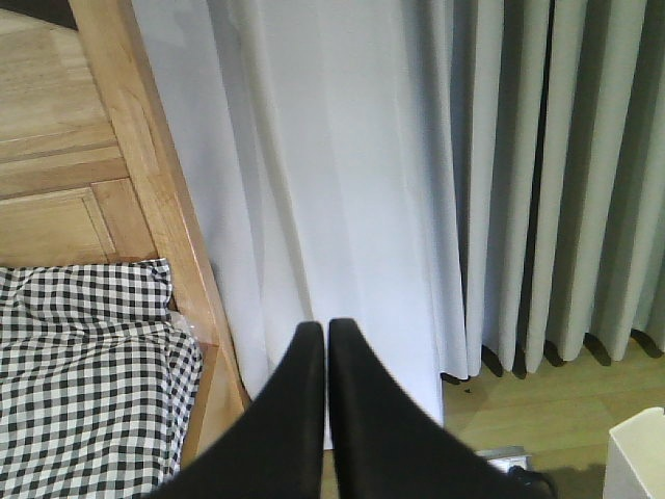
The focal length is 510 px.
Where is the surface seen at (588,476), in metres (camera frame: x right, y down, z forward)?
(0.539, 0.503, 1.051)

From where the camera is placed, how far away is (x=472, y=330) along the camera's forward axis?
119.7 centimetres

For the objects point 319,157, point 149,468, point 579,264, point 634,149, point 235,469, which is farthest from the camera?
point 579,264

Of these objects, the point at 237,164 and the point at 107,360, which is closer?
the point at 107,360

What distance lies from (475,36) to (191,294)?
0.652 m

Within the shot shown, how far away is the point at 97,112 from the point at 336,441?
76.1 cm

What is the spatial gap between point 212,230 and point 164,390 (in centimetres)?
32.6

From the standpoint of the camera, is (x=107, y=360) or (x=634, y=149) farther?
(x=634, y=149)

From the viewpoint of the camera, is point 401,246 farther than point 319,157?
Yes

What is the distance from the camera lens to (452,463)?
6.5 cm

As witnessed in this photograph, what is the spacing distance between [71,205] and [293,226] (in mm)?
352

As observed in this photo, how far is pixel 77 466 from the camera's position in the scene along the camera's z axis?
2.017ft

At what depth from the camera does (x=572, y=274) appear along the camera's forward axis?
1.154 meters

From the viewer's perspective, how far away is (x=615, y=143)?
1.004 m

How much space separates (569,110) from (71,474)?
3.161 ft

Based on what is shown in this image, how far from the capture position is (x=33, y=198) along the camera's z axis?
80.7 cm

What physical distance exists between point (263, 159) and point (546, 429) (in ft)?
2.840

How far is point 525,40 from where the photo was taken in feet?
2.962

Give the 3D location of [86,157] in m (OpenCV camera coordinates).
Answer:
(-0.351, -0.104, 0.779)

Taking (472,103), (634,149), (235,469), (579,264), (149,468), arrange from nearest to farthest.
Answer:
(235,469) → (149,468) → (472,103) → (634,149) → (579,264)

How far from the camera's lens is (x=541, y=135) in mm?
988

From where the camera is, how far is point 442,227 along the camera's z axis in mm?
1062

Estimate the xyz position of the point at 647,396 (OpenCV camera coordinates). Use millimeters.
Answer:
(748, 388, 1194)
